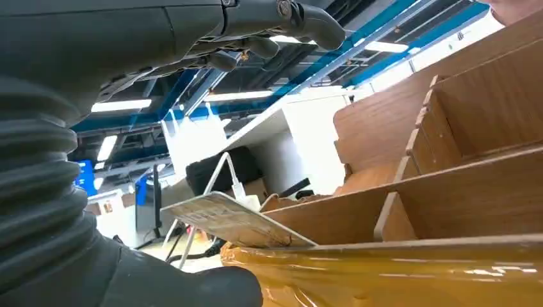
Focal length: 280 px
Depth ordering question: point (412, 196) in front of point (433, 98) relative to the camera? Yes or no?
Yes.
Where in the image can you see any box?
(461, 153)
